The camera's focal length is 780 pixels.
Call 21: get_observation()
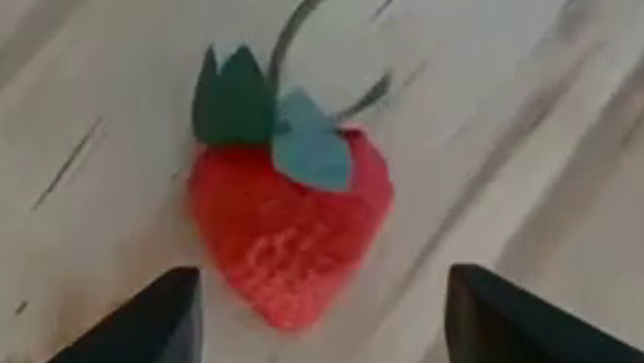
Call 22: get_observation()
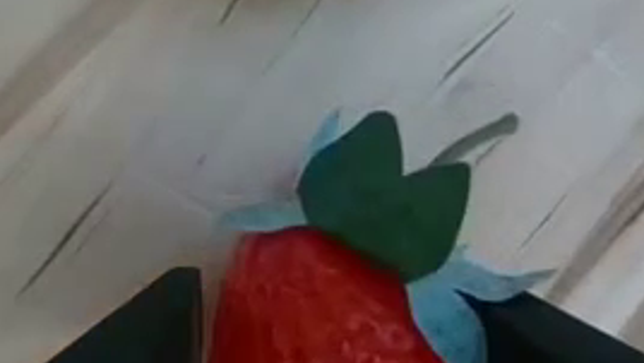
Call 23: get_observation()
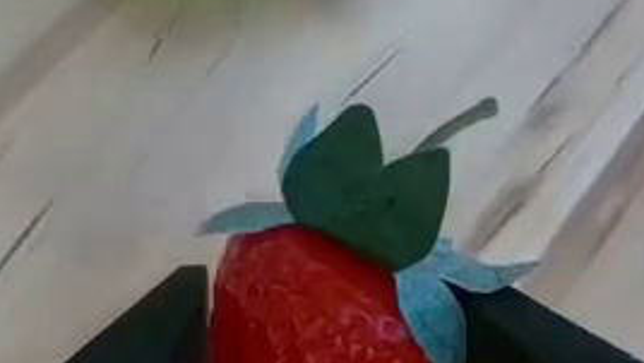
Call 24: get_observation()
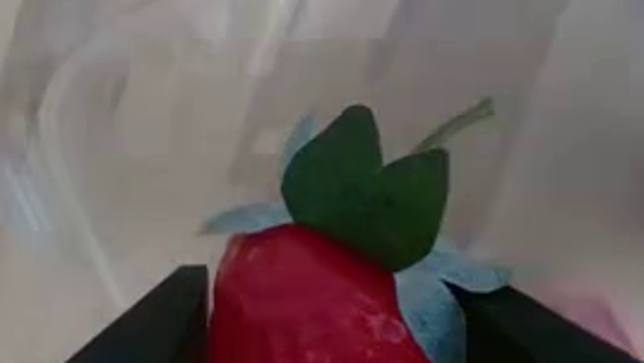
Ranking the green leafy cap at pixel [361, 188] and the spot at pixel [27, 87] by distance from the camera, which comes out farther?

spot at pixel [27, 87]

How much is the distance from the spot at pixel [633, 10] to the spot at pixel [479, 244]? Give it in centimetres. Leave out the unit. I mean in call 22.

5.0

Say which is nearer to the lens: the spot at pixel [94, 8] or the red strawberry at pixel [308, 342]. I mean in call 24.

red strawberry at pixel [308, 342]

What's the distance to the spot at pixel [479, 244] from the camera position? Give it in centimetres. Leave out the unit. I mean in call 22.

12.6

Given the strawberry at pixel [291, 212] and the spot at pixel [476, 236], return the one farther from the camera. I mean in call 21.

spot at pixel [476, 236]

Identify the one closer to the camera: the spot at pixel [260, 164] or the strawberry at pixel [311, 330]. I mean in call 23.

strawberry at pixel [311, 330]

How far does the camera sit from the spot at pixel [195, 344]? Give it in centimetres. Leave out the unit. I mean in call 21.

9.4

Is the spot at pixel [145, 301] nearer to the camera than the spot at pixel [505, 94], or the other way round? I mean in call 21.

spot at pixel [145, 301]

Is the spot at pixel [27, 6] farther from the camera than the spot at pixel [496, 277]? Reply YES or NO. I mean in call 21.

YES

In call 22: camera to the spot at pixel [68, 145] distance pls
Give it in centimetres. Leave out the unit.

11.5

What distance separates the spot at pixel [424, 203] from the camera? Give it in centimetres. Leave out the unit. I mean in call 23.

9.9

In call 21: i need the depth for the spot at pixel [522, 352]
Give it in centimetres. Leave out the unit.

8.4

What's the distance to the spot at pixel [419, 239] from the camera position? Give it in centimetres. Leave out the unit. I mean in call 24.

10.3

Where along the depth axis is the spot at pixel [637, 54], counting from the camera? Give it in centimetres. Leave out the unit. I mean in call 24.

13.7

